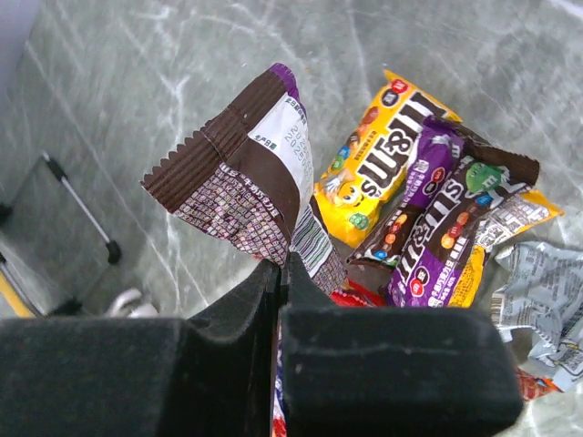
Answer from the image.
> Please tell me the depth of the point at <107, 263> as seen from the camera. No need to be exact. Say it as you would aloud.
Fifteen inches.
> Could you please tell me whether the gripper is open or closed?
Closed on a packet
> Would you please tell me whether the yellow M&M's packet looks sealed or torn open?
The yellow M&M's packet looks sealed.
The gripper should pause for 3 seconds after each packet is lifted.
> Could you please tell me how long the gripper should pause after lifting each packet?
The gripper should pause for 3 seconds.
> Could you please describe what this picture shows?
A black gripper holds a brown candy packet above a grey marbled surface, where yellow M&M's packets, brown and purple packets and a silver wrapper are lying.
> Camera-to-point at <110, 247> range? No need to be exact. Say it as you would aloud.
Fifteen inches.
